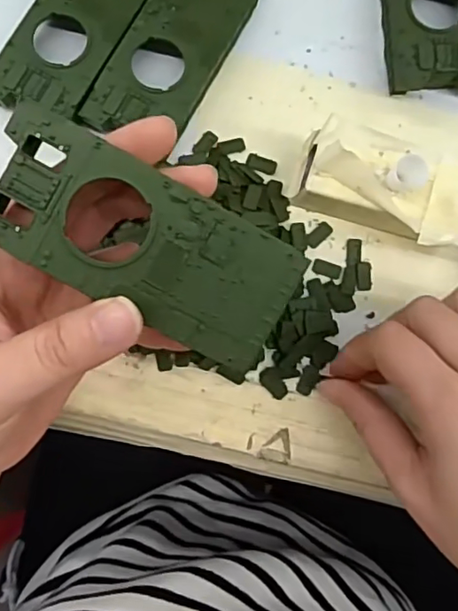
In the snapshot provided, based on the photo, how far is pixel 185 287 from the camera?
0.590ft

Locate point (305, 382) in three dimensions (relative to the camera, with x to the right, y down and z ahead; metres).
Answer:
(0.037, 0.037, 0.279)

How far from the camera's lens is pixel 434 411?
0.209m

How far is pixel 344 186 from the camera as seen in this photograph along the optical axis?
251 mm

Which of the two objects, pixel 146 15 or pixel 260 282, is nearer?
pixel 260 282

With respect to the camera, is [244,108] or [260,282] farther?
[244,108]

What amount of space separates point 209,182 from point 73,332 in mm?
69

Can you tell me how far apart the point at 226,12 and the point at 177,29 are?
26 mm

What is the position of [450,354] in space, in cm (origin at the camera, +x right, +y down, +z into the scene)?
(8.5, 1.8, 22.4)

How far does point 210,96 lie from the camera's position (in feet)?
0.916

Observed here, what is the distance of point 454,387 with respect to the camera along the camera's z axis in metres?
0.209

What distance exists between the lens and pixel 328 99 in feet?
0.938

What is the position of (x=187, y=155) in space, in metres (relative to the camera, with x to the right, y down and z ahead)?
(-0.021, -0.077, 0.277)

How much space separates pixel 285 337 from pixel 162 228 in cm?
11.7

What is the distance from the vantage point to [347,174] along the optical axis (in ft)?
0.809

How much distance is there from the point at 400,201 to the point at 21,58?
0.619 feet

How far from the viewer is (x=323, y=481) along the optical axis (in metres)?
0.282

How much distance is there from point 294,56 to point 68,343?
0.662 feet

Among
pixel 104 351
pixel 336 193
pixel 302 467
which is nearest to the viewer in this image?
pixel 104 351

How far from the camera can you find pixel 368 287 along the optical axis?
284 mm

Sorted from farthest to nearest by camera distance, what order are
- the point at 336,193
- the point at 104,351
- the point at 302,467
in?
1. the point at 302,467
2. the point at 336,193
3. the point at 104,351
